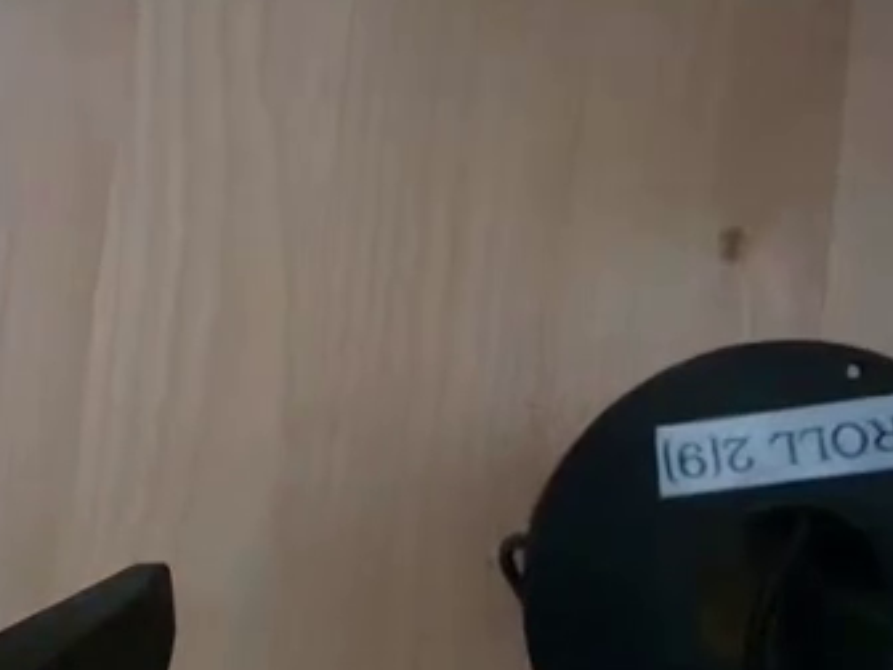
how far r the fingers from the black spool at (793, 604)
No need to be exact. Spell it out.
thirty-seven millimetres

